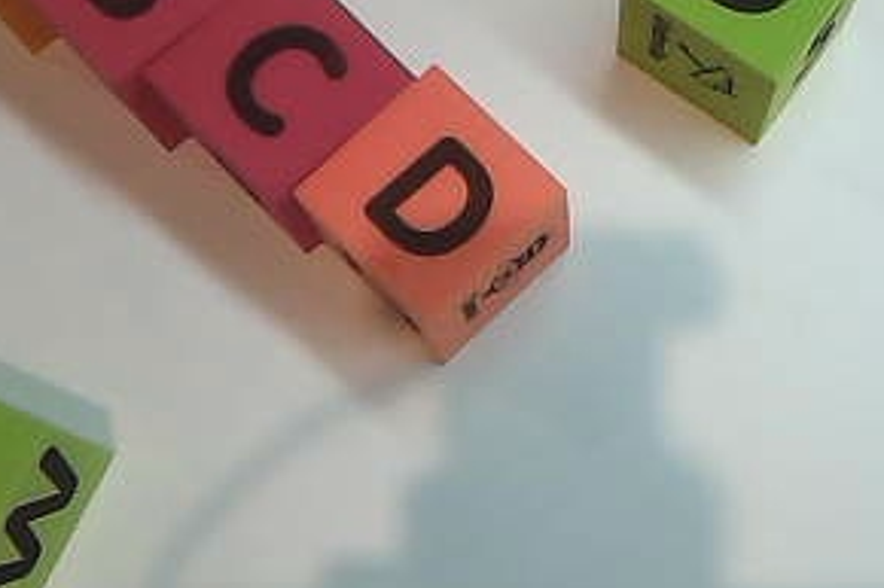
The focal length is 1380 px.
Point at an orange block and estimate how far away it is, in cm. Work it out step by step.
Location: (449, 217)
Endpoints: (367, 279), (513, 141)
Apparent size = √((513 − 367)² + (279 − 141)²) = 201 px
Real size ≈ 5.2 cm
Distance from the camera = focal length × real size ÷ apparent size = 1380 × 5.2 ÷ 201 = 35.7 cm
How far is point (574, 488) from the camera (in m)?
0.388
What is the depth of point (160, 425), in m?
0.388
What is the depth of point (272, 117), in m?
0.360
